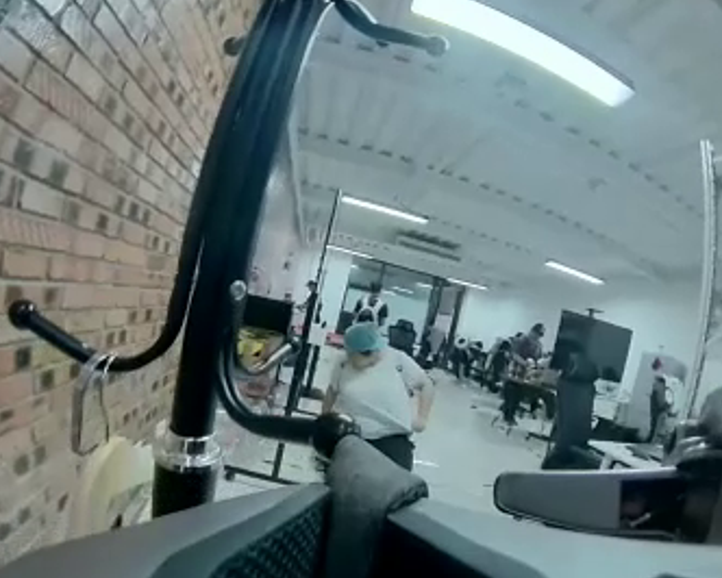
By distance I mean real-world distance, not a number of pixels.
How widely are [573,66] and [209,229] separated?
1781 millimetres

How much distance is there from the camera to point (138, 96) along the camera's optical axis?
60.2 centimetres

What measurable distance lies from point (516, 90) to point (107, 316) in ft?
8.40

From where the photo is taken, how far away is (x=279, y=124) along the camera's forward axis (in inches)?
8.33

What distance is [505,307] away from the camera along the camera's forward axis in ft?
13.09

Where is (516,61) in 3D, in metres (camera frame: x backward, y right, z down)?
(-1.754, 0.960, -1.409)

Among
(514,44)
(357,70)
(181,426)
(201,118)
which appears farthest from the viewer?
(357,70)

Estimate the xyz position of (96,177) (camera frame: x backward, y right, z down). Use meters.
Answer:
(-0.548, -0.536, -0.246)

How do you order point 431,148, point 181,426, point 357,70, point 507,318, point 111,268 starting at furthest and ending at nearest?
1. point 507,318
2. point 431,148
3. point 357,70
4. point 111,268
5. point 181,426

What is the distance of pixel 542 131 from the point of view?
7.625ft

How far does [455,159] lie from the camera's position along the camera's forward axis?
121.54 inches

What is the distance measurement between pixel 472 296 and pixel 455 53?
2.81 m

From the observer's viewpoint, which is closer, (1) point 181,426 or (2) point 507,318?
(1) point 181,426

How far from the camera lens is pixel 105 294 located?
26.21 inches

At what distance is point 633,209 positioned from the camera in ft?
9.54

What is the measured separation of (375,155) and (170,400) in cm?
294.4

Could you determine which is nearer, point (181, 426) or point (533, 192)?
point (181, 426)

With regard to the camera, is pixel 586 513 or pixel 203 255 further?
pixel 203 255

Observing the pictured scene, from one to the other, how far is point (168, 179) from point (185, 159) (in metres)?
0.11

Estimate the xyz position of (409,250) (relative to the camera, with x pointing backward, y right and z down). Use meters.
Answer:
(-3.905, 0.582, -0.457)

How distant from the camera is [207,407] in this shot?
0.19 m

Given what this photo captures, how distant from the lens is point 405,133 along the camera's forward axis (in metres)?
2.83

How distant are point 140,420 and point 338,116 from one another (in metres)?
2.74
